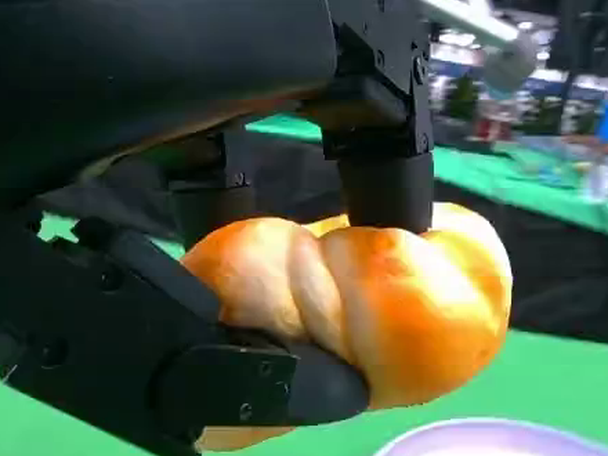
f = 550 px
Which is nearer to the camera, would you say: point (601, 431) or point (531, 444)?
Answer:
Point (531, 444).
What depth would a depth sensor at the camera report for point (576, 238)?
Answer:
36.3 inches.
Between point (344, 445) and point (583, 368), which is at greater depth?
Answer:
Point (583, 368).
How far off is point (583, 368) from point (601, 431)?
Answer:
4.1 inches.
Guess how far point (307, 134) is from the lens.
Answer:
38.3 inches.
What's the depth of point (572, 213) in this frame?
Answer:
36.0 inches.
